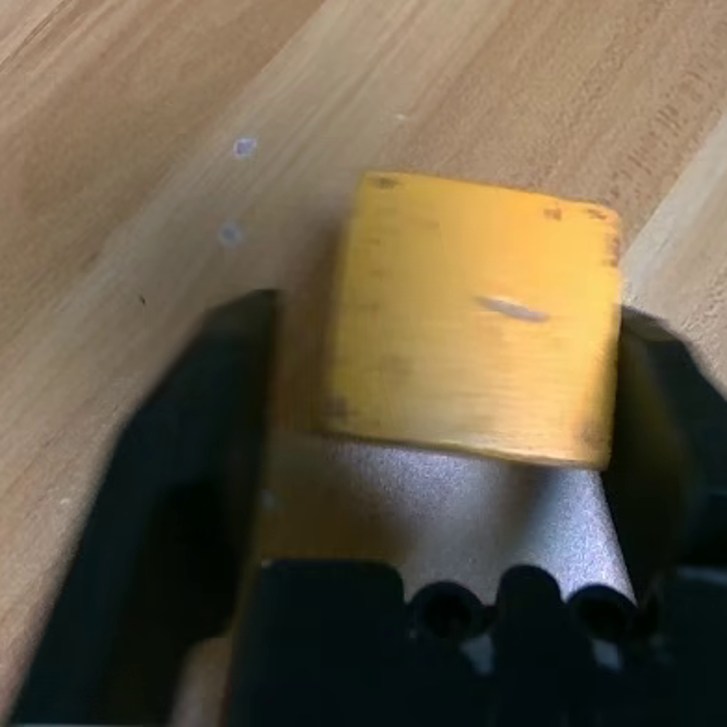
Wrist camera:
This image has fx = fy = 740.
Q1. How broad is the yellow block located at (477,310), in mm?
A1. 40 millimetres or so.

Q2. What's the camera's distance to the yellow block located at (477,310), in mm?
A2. Roughly 103 millimetres.

